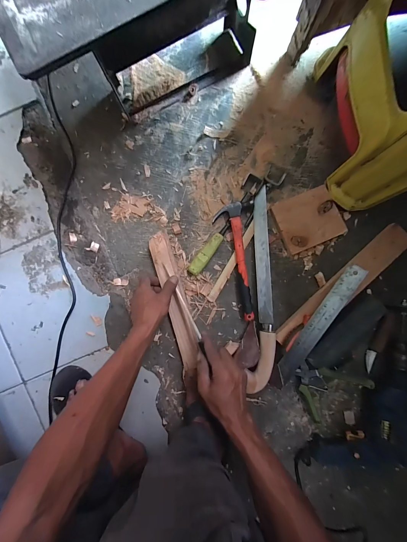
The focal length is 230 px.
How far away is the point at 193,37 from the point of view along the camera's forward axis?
528 mm

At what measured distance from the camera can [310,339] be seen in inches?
18.83

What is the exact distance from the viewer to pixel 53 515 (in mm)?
234

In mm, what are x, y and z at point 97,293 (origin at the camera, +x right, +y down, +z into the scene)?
(-253, 53, 544)

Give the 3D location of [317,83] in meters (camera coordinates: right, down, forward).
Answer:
(0.258, -0.424, 0.513)

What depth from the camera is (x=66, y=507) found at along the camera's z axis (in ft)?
0.804

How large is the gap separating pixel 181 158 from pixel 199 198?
101 millimetres

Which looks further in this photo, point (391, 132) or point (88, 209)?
point (88, 209)

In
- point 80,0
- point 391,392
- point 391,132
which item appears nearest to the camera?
point 80,0

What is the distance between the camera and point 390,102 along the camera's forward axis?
0.348 metres

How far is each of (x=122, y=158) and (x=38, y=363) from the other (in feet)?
1.719

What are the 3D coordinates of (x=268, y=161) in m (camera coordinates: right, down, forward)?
(0.151, -0.255, 0.530)

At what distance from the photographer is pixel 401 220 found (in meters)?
0.514

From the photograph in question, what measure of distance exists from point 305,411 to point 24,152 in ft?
2.946

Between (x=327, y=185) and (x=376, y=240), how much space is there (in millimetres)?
167

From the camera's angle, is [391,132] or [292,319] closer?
[391,132]

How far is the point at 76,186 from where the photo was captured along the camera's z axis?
0.543 meters

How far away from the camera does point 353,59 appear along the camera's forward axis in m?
0.394

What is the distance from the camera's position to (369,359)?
1.693 feet

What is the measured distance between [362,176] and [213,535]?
55.9cm

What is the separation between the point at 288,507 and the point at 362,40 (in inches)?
29.26

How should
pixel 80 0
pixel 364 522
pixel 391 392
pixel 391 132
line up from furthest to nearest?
pixel 364 522 → pixel 391 392 → pixel 391 132 → pixel 80 0

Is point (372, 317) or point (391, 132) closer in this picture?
point (391, 132)
